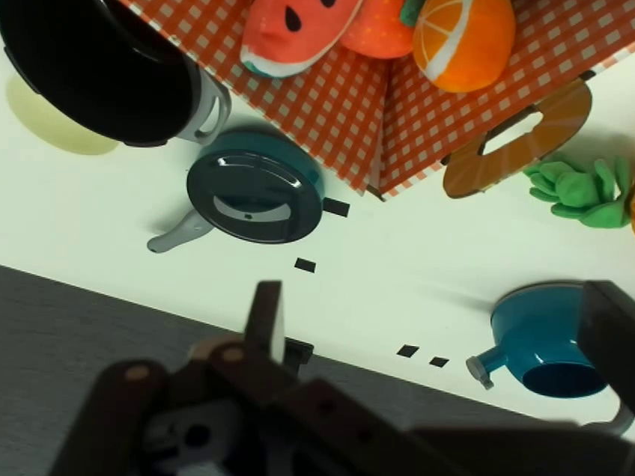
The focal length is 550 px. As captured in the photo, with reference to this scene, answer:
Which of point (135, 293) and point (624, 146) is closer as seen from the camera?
point (624, 146)

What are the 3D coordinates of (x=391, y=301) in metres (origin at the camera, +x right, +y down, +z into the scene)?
(0.078, 0.066, 0.578)

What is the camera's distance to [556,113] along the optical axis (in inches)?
9.53

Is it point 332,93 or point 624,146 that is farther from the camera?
point 624,146

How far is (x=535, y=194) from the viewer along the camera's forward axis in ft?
1.292

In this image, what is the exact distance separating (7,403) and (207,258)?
651mm

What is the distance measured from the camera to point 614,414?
0.703 metres

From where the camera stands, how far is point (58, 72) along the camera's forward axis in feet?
1.097

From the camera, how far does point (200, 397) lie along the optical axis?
113 mm

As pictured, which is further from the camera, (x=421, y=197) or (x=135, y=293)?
(x=135, y=293)

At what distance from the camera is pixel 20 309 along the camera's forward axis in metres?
1.045

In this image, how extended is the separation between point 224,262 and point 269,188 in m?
0.170

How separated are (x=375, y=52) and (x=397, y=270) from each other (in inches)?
10.29

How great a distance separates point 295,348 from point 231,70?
1.493ft

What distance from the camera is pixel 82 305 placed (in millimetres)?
1058

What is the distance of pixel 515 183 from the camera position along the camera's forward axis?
1.374 ft

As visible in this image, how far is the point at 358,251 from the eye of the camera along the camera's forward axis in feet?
1.713

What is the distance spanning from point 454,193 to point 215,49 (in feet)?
0.460

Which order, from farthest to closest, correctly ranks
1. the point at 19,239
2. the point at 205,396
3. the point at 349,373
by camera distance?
the point at 349,373
the point at 19,239
the point at 205,396

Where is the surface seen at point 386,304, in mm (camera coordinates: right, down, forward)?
(73, 71, 585)

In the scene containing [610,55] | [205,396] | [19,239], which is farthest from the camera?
[19,239]

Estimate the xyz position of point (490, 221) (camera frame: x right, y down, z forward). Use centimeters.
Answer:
(14.5, -1.4, 45.7)

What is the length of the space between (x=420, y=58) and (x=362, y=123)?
0.058m
